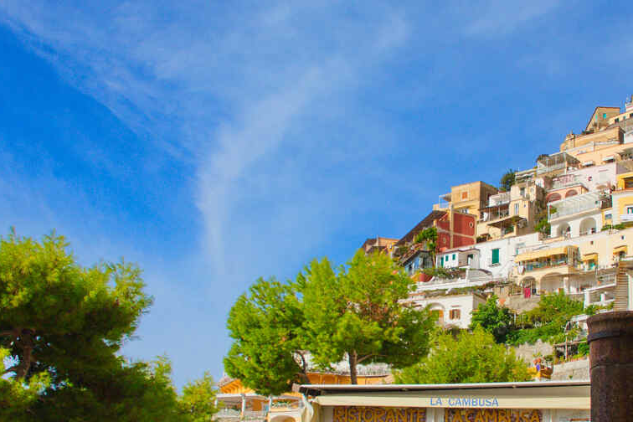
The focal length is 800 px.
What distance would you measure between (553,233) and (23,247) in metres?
62.0

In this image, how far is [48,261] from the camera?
17.9 meters

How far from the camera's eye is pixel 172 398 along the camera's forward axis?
1997 cm

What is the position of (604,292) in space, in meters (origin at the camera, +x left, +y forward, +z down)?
(-21.70, 57.81, 6.10)

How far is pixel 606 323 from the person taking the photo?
4549mm

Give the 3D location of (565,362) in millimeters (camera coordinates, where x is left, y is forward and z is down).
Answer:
(-15566, 48030, 9492)

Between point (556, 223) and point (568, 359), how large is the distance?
2601cm

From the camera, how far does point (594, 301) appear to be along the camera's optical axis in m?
57.5

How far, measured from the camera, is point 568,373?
45985 mm

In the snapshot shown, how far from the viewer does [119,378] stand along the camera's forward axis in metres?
18.9

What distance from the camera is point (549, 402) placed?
10.2m

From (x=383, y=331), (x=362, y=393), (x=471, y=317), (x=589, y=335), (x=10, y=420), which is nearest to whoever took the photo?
(x=589, y=335)

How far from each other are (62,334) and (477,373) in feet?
59.6

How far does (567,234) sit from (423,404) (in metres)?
61.4

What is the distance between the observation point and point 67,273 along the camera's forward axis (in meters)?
18.3

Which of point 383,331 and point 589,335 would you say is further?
point 383,331

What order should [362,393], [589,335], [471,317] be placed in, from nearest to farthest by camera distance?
[589,335] < [362,393] < [471,317]

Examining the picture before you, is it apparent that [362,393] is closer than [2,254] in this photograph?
Yes

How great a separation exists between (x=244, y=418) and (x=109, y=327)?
3516 centimetres

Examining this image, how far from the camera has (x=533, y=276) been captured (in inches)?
2551

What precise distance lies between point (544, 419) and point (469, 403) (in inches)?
42.1

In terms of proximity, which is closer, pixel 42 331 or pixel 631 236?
pixel 42 331

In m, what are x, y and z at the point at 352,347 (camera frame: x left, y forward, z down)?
(-1.17, 25.34, 4.36)
